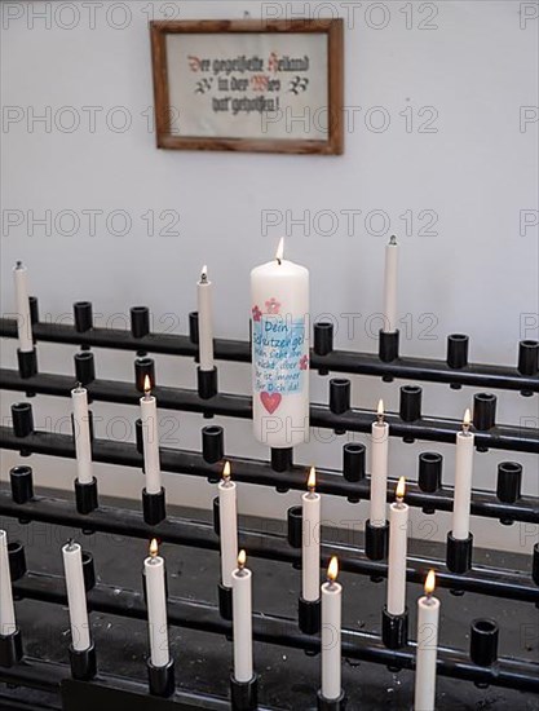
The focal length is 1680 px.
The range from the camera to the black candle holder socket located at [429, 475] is 1.9 meters.
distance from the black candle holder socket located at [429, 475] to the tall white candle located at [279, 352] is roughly 0.2 meters
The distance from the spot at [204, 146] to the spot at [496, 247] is 0.4 meters.
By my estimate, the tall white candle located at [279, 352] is 1.9 meters from the camera.
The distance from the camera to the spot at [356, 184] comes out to 2.1 meters.
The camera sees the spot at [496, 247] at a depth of 2.0 meters.
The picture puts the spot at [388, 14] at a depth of 2.0 meters.
